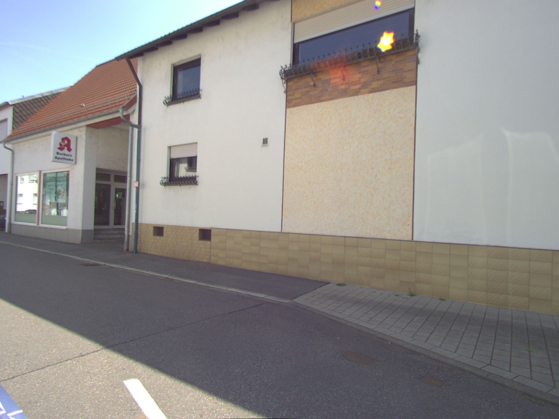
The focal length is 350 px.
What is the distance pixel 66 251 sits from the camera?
1279 centimetres

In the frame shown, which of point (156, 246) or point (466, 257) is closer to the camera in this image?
point (466, 257)

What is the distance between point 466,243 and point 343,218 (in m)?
2.46

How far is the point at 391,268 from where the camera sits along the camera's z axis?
7.28m

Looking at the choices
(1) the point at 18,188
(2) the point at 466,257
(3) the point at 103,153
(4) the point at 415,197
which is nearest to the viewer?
(2) the point at 466,257

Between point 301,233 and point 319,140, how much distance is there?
2.20 metres

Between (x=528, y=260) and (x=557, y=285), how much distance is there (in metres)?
0.52

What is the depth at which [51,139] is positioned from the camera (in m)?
16.6

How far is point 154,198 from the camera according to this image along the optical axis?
11.9 m

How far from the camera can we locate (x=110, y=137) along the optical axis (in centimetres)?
1568

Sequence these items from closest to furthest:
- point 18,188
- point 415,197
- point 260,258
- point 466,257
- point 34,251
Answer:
1. point 466,257
2. point 415,197
3. point 260,258
4. point 34,251
5. point 18,188

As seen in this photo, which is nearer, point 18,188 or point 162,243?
point 162,243

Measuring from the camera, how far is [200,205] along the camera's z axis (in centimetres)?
1056

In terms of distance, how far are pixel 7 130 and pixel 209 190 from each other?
17500mm

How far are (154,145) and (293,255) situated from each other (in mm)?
6595

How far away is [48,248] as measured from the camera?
13653 millimetres

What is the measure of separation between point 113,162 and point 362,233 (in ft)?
41.7

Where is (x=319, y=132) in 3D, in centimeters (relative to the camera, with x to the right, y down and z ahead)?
(94, -178, 836)

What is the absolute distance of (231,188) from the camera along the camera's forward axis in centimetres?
986

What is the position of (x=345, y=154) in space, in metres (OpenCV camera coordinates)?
(1.50, -1.21, 7.98)

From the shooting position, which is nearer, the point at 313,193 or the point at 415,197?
the point at 415,197

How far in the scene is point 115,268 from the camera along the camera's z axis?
986 cm

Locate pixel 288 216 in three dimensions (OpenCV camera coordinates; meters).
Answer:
(0.23, 0.16, 8.81)
